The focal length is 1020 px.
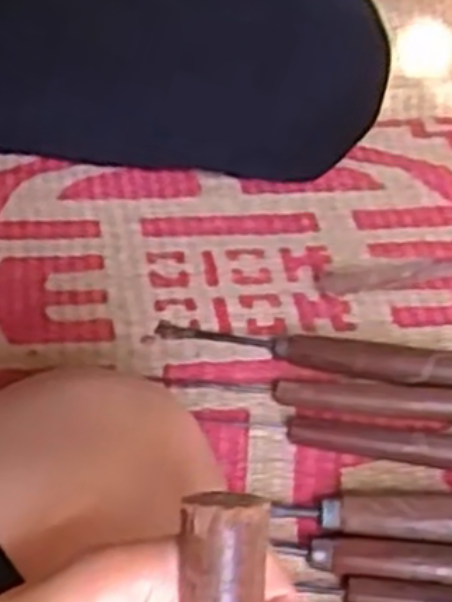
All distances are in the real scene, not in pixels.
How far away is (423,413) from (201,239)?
0.20 metres

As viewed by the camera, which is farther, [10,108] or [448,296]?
[10,108]

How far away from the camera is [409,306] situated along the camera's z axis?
61.3cm

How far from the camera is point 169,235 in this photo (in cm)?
67.1

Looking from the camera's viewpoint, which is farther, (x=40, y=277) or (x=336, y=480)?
(x=40, y=277)

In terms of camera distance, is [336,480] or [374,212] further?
[374,212]

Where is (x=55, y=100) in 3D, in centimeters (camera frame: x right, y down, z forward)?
(-11.6, -13.5, 71.5)

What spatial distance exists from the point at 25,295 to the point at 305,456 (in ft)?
0.68

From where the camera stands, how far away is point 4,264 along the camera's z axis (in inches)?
25.54

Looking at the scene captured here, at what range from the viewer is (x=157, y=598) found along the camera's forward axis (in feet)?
0.86

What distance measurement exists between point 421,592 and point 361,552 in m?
0.03

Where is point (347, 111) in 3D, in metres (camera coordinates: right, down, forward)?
(0.081, -0.124, 0.699)

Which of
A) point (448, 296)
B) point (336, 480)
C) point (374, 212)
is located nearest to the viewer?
point (336, 480)

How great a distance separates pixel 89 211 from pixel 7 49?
0.12 metres

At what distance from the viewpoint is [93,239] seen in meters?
0.67

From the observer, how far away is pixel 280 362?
22.58 inches

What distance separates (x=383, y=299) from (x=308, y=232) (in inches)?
3.39

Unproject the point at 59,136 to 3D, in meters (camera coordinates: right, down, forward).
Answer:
(-0.116, -0.113, 0.728)

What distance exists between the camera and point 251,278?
2.079 feet

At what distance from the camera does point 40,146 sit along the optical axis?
734 millimetres

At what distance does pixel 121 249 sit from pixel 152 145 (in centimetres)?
9.8

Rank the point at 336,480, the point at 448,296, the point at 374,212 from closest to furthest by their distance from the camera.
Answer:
the point at 336,480 → the point at 448,296 → the point at 374,212

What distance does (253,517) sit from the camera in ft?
0.84
